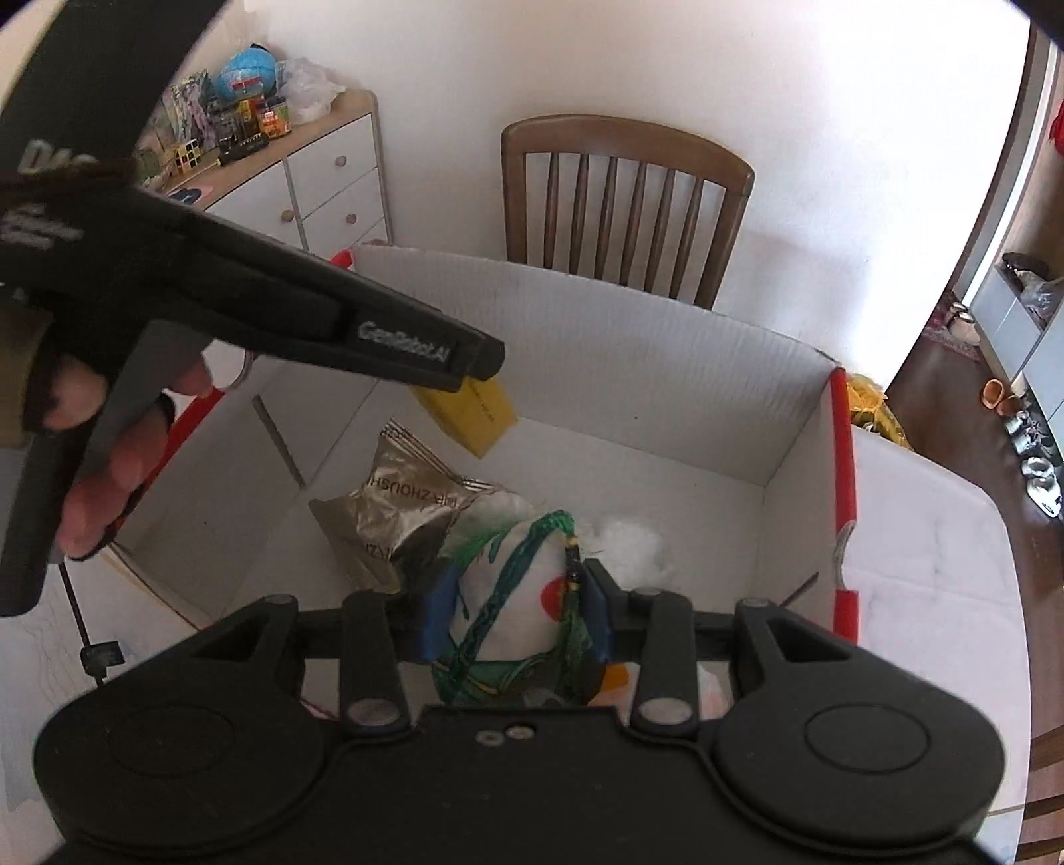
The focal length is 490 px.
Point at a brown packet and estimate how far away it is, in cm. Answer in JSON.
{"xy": [386, 529], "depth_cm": 22.5}
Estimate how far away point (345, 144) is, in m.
0.802
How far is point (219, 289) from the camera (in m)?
0.074
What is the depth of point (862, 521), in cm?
27.3
